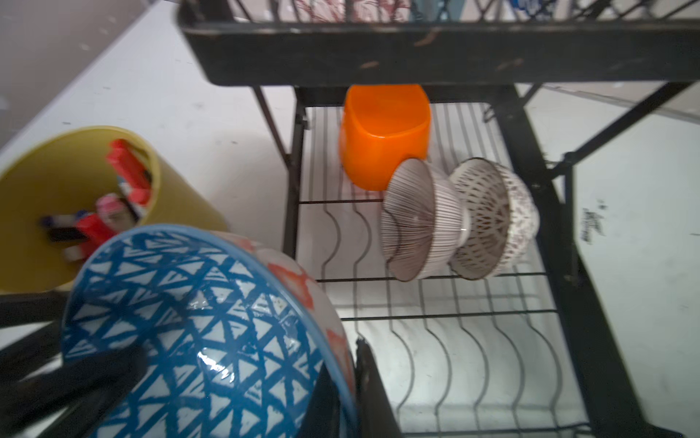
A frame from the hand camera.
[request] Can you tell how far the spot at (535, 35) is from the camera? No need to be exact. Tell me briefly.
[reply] It's 73 millimeters away.
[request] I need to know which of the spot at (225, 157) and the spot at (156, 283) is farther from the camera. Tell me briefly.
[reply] The spot at (225, 157) is the farther one.
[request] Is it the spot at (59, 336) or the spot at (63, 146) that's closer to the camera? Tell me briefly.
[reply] Closer: the spot at (59, 336)
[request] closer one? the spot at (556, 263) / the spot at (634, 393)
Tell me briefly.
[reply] The spot at (634, 393) sits closer.
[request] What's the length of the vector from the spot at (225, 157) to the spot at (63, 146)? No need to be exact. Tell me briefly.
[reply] I get 183 millimeters.
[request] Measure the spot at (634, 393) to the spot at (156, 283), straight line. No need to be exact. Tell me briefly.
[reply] Best guess: 327 millimeters.
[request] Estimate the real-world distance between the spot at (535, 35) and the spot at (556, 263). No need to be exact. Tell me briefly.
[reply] approx 267 millimeters
